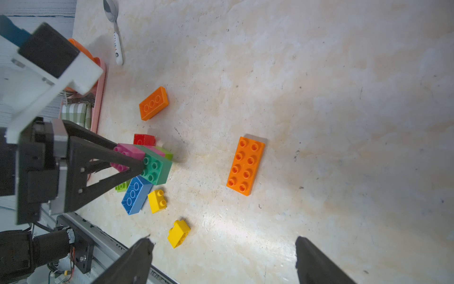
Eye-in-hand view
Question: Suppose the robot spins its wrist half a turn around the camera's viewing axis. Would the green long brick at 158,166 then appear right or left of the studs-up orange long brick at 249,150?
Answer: right

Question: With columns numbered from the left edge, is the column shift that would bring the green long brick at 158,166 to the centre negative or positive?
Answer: positive

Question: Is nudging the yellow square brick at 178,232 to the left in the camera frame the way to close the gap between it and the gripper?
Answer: no

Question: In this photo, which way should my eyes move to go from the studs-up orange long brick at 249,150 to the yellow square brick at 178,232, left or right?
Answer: left

